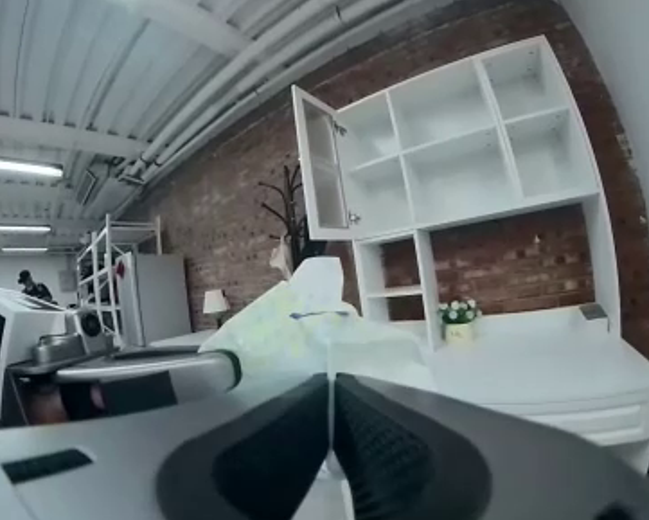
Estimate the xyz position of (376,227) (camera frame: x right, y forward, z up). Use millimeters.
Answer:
(267, 1361, 165)

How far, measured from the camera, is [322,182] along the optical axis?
107.7 cm

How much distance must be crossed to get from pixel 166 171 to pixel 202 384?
3541 mm

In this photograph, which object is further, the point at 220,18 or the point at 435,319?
the point at 220,18

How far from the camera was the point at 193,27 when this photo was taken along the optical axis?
1.31 meters

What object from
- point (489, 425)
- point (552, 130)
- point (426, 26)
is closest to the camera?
point (489, 425)

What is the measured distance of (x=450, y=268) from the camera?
1265 mm

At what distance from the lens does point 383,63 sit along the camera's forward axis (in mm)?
1385

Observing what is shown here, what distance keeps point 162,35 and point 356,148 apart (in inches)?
67.98

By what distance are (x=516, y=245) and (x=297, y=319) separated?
1287 mm

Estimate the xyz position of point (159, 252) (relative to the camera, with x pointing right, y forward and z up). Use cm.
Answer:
(-194.4, 291.7, 6.5)

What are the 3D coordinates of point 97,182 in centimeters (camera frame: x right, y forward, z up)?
(-311.4, 301.2, 101.1)

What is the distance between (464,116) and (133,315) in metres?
2.90

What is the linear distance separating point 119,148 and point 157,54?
151.1 cm

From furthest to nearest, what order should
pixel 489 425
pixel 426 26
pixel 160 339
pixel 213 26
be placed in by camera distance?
pixel 160 339 → pixel 213 26 → pixel 426 26 → pixel 489 425

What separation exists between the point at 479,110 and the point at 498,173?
0.32 meters

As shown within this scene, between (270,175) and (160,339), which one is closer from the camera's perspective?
(270,175)

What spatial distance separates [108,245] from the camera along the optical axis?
2.48m

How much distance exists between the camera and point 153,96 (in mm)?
2072

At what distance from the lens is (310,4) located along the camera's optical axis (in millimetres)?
1107

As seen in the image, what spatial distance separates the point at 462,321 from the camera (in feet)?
3.52

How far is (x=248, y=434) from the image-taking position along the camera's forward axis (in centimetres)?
6.7

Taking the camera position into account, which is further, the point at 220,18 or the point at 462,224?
the point at 220,18
